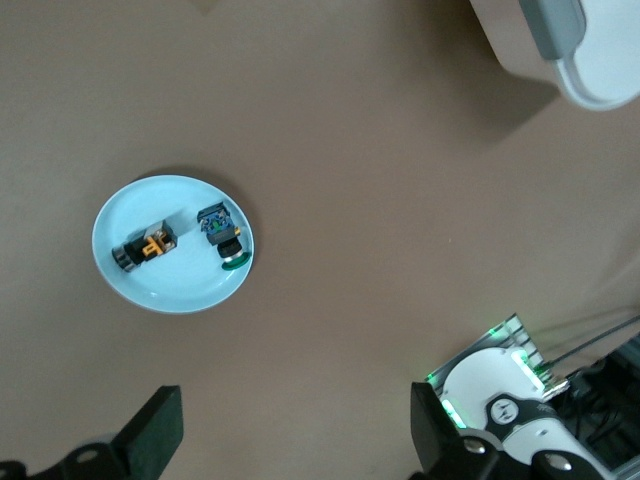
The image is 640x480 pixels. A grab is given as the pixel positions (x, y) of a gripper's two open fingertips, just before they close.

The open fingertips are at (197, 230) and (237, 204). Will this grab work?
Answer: Yes

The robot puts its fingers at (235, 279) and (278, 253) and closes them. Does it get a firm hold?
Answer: No

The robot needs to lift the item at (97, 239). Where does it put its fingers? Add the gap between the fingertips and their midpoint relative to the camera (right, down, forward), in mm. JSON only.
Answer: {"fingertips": [[197, 228], [257, 230]], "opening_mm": 72, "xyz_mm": [-119, -18, 484]}

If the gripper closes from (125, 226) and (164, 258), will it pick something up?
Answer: Yes

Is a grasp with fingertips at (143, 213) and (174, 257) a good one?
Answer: Yes

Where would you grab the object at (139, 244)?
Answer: [[134, 225], [160, 258]]

